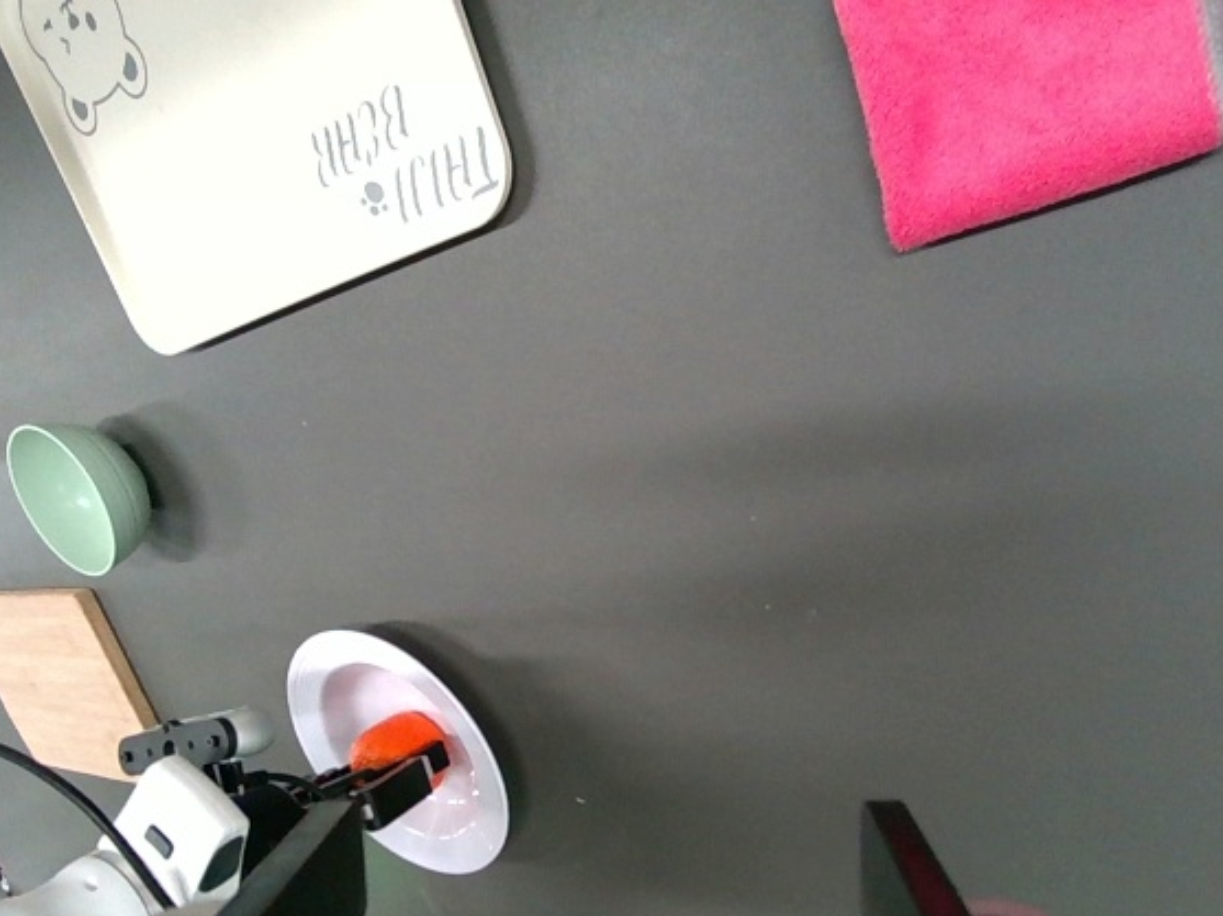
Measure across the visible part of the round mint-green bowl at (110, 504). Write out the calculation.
Real size ≈ 12.8 cm
Opposite edges: (31, 425), (129, 555)
Size in the image = sqrt((129 - 31)^2 + (555 - 425)^2) = 163 px
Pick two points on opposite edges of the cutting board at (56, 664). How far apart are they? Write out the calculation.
Real size ≈ 24.5 cm
Opposite edges: (15, 591), (120, 779)
Size in the image = sqrt((120 - 15)^2 + (779 - 591)^2) = 215 px
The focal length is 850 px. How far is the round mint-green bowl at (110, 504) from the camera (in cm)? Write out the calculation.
Distance from the camera = focal length * real size / size in the image = 850 * 12.8 / 163 = 66.7 cm
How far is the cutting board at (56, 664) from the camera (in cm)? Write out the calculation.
Distance from the camera = focal length * real size / size in the image = 850 * 24.5 / 215 = 96.9 cm
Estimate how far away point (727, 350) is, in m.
0.421
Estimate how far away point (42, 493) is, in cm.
72.9
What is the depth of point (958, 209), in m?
0.332
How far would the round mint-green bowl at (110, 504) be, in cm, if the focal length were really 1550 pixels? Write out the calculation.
Distance from the camera = focal length * real size / size in the image = 1550 * 12.8 / 163 = 121.7 cm
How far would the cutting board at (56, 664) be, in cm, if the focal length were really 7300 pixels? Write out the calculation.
Distance from the camera = focal length * real size / size in the image = 7300 * 24.5 / 215 = 831.9 cm
